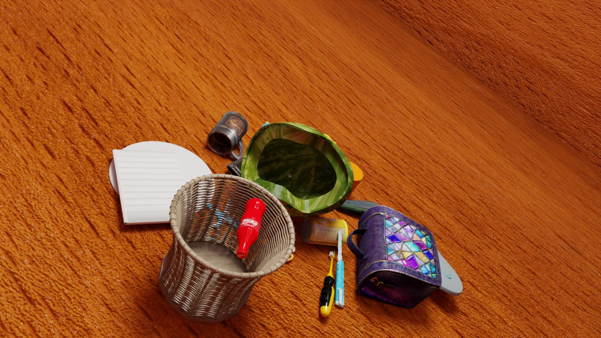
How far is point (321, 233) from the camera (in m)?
1.029
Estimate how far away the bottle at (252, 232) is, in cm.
72.2
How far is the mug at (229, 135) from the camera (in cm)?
117.5
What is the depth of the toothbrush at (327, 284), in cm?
98.4
